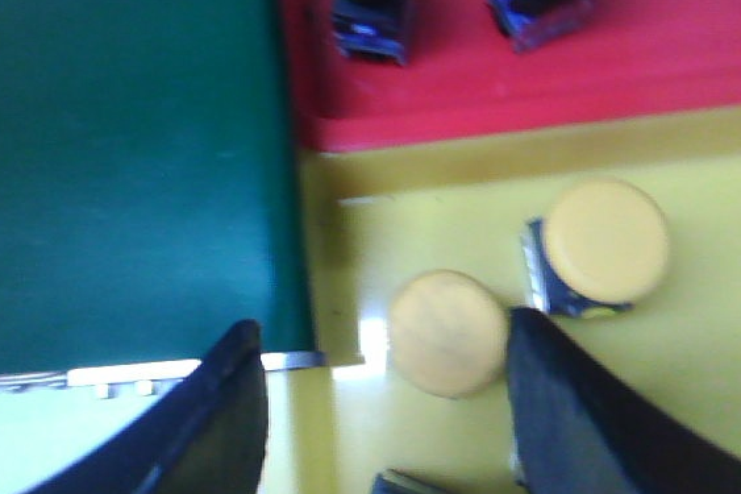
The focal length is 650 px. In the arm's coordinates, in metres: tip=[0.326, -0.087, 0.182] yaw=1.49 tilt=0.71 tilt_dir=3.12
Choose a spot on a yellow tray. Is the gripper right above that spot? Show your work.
Yellow tray: at (712, 348)
Going straight down, the gripper lands at: (410, 389)
Error right in the image ≈ 0.120 m
Error up in the image ≈ 0.018 m
Image right, in the arm's axes = (cos(yaw), sin(yaw)) = (cos(1.49), sin(1.49)) = (0.081, 0.997)
Image up, in the arm's axes = (-sin(yaw), cos(yaw)) = (-0.997, 0.081)
Move = error right × image right + error up × image up = 0.120 × (0.081, 0.997) + 0.018 × (-0.997, 0.081) = (-0.008, 0.121) m
Goal = tip + move = (0.326, -0.087) + (-0.008, 0.121) = (0.318, 0.034) m
Length of the move = √((-0.008)² + 0.121²) = 0.121 m
Lined up (within 0.02 m)? 0.121 ≥ 0.02, so no
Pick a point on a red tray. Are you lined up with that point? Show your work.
Red tray: at (696, 25)
Going straight down, the gripper lands at: (410, 389)
Error right in the image ≈ 0.133 m
Error up in the image ≈ 0.157 m
Image right, in the arm's axes = (cos(yaw), sin(yaw)) = (cos(1.49), sin(1.49)) = (0.081, 0.997)
Image up, in the arm's axes = (-sin(yaw), cos(yaw)) = (-0.997, 0.081)
Move = error right × image right + error up × image up = 0.133 × (0.081, 0.997) + 0.157 × (-0.997, 0.081) = (-0.146, 0.145) m
Goal = tip + move = (0.326, -0.087) + (-0.146, 0.145) = (0.180, 0.058) m
Length of the move = √((-0.146)² + 0.145²) = 0.206 m
Lined up (within 0.02 m)? 0.206 ≥ 0.02, so no
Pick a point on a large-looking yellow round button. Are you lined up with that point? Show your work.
Large-looking yellow round button: at (607, 243)
Going straight down, the gripper lands at: (410, 389)
Error right in the image ≈ 0.062 m
Error up in the image ≈ 0.041 m
Image right, in the arm's axes = (cos(yaw), sin(yaw)) = (cos(1.49), sin(1.49)) = (0.081, 0.997)
Image up, in the arm's axes = (-sin(yaw), cos(yaw)) = (-0.997, 0.081)
Move = error right × image right + error up × image up = 0.062 × (0.081, 0.997) + 0.041 × (-0.997, 0.081) = (-0.036, 0.065) m
Goal = tip + move = (0.326, -0.087) + (-0.036, 0.065) = (0.290, -0.022) m
Length of the move = √((-0.036)² + 0.065²) = 0.074 m
Lined up (within 0.02 m)? 0.074 ≥ 0.02, so no
